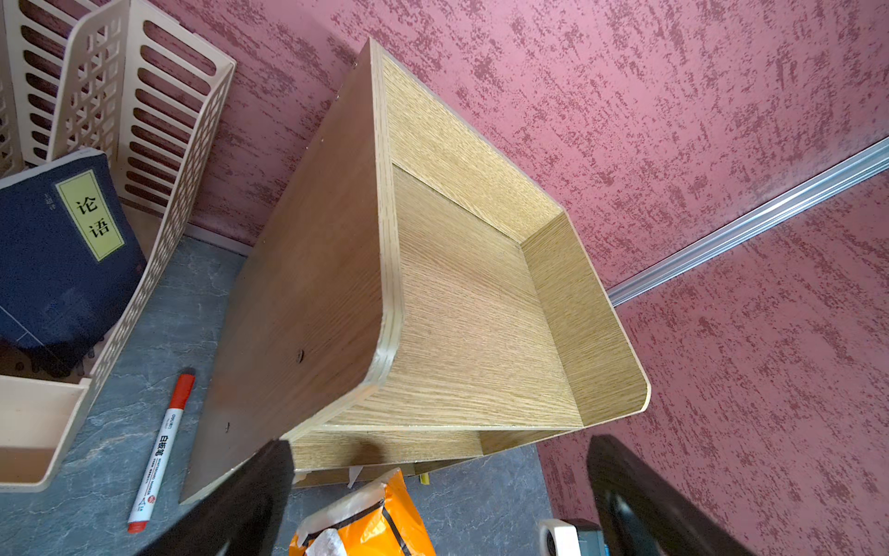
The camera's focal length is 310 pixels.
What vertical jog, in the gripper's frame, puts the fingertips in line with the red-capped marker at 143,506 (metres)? down: 0.245
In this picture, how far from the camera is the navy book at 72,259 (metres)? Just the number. 0.301
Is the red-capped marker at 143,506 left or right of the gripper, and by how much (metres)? left: 0.297
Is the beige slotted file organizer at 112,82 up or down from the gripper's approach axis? up
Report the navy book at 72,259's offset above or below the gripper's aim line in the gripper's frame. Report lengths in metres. down: 0.035
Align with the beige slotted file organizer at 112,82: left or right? left
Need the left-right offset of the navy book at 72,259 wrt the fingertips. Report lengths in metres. left: 0.356
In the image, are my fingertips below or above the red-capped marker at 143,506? above
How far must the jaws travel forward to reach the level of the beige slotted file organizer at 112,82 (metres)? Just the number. 0.290
